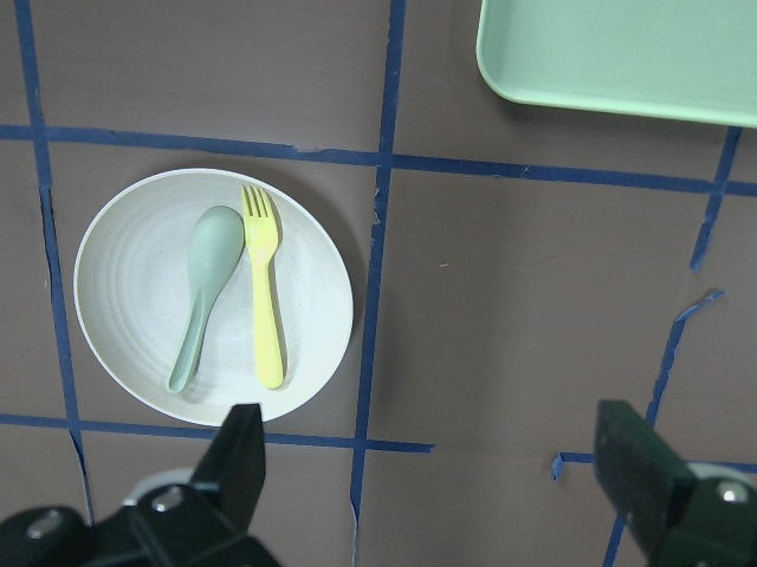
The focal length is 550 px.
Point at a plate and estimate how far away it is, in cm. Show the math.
Location: (130, 272)
Endpoints: (75, 297), (351, 297)
Size in the image = 351 - 75 = 276 px
Real size: about 19.6 cm
Depth = focal length * real size / size in the image = 550 * 19.6 / 276 = 39.1 cm
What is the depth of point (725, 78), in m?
0.367
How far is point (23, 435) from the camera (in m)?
0.461
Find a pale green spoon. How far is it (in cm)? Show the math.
Location: (217, 245)
Endpoints: (168, 389), (228, 207)
Size in the image = sqrt((228 - 168)^2 + (389 - 207)^2) = 192 px
Real size: about 14.8 cm
Depth = focal length * real size / size in the image = 550 * 14.8 / 192 = 42.4 cm
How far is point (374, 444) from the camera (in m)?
0.466
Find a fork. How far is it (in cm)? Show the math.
Location: (261, 230)
Endpoints: (257, 187), (274, 388)
Size in the image = sqrt((274 - 257)^2 + (388 - 187)^2) = 202 px
Real size: about 15.5 cm
Depth = focal length * real size / size in the image = 550 * 15.5 / 202 = 42.2 cm
